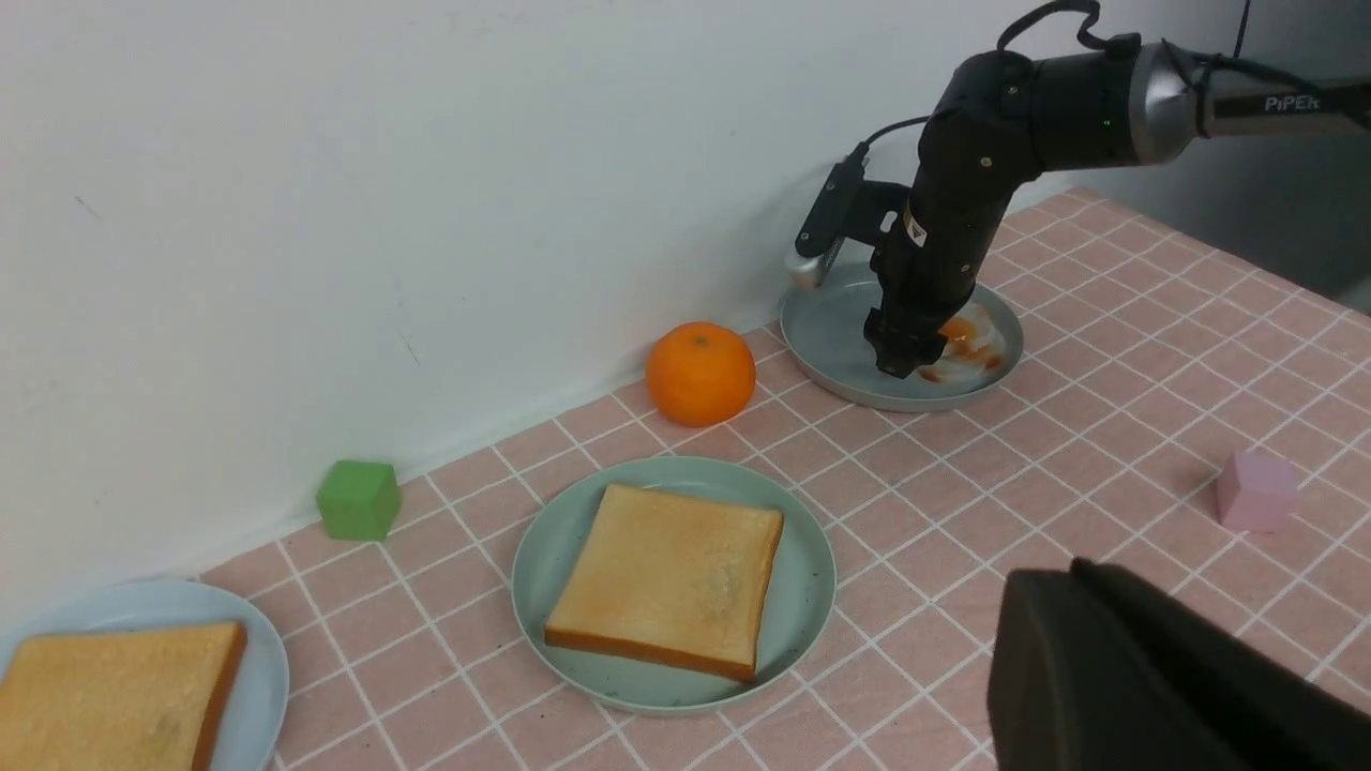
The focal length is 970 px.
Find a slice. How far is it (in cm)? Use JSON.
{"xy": [664, 595], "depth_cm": 54.9}
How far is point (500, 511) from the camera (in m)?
0.641
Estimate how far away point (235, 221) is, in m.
0.498
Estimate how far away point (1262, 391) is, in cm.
75.7
